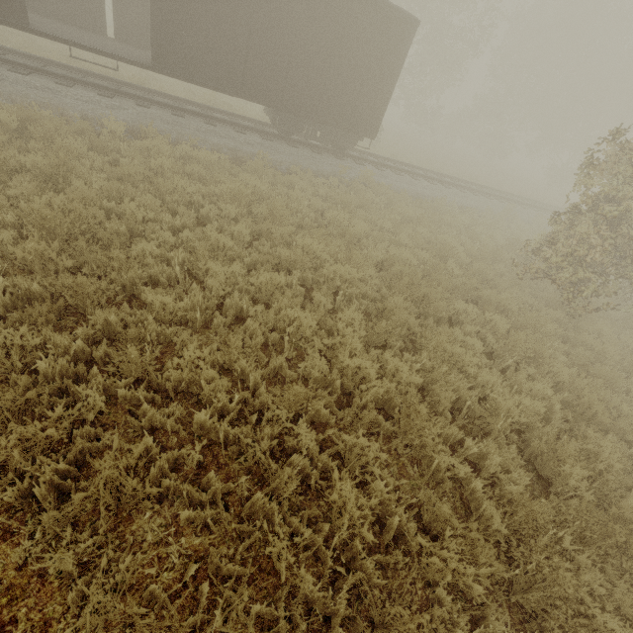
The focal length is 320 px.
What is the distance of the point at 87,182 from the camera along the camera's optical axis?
625 cm

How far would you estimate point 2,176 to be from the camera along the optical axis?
5.52m

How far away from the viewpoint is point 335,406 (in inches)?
177

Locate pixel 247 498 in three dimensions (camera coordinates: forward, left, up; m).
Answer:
(3.25, 0.71, -1.88)

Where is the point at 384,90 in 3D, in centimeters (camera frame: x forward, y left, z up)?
(1154, -247, 824)

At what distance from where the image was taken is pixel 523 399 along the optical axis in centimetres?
520

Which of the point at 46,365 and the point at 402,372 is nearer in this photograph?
the point at 46,365

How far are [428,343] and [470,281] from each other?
334cm

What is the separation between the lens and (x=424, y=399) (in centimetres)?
474

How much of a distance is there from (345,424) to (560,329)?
619 cm

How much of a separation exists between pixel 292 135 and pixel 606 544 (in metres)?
13.8

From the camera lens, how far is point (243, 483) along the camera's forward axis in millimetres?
3174

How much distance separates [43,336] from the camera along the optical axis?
3428mm

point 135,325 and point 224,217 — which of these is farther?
point 224,217

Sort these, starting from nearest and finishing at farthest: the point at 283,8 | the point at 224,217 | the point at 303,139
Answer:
the point at 224,217
the point at 283,8
the point at 303,139

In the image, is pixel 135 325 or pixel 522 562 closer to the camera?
pixel 522 562

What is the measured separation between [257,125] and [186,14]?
15.1 ft

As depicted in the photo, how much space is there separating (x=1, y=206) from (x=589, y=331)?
1271 centimetres

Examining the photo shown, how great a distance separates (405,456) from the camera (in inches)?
166

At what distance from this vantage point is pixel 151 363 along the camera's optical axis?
13.3ft

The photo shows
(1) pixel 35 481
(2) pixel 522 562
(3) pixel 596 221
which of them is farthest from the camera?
(3) pixel 596 221

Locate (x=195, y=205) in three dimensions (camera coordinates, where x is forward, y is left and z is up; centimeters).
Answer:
(737, 282, 259)
